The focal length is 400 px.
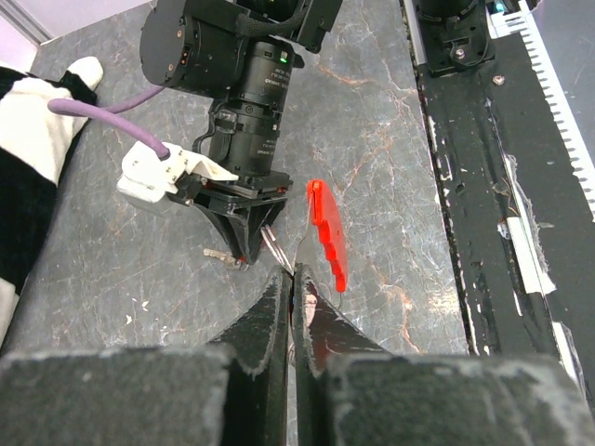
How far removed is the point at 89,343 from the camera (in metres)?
0.455

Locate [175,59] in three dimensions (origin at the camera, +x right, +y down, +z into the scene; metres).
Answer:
(-0.081, -0.108, 0.265)

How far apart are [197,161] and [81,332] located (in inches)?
12.38

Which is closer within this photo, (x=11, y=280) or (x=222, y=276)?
(x=222, y=276)

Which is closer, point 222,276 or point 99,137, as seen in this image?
point 222,276

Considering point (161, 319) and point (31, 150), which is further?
point (31, 150)

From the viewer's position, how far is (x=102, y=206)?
0.545m

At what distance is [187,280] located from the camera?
44.8cm

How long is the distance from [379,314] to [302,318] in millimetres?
281

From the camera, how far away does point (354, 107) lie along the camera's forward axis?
18.59 inches

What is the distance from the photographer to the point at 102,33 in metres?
0.751

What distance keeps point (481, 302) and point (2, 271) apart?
0.520m

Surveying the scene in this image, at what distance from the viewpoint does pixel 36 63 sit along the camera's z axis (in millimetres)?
788

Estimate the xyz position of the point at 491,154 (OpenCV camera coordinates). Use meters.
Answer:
(0.188, -0.066, 0.389)

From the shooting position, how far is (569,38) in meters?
0.414

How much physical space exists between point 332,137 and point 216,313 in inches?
9.24

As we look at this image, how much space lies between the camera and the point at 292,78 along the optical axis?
20.77 inches

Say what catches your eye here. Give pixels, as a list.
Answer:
- red tag (327, 232)
